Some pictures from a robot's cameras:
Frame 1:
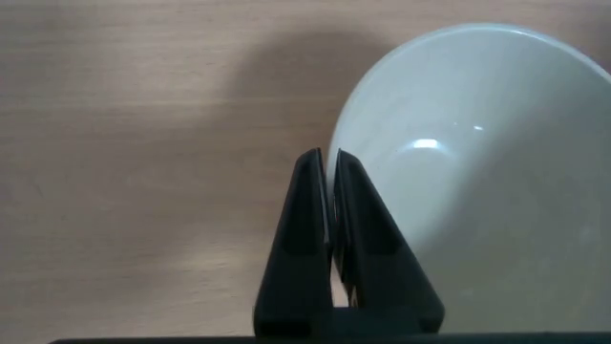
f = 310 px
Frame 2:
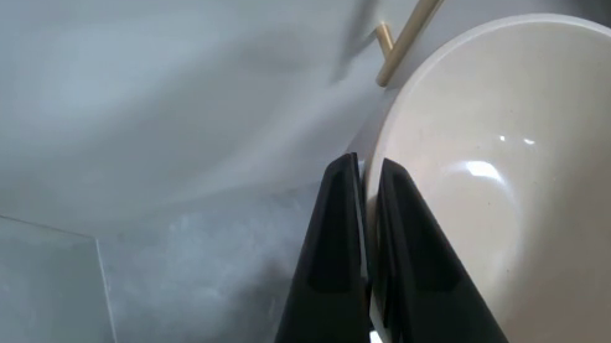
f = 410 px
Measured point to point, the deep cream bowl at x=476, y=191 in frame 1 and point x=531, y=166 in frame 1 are 2.8 cm apart.
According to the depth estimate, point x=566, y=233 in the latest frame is 17.0 cm from the camera.
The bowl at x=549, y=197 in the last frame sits 17.2 cm from the camera.
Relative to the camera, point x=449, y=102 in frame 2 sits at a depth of 15.5 cm.
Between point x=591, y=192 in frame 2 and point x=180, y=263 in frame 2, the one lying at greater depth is point x=180, y=263 in frame 2.
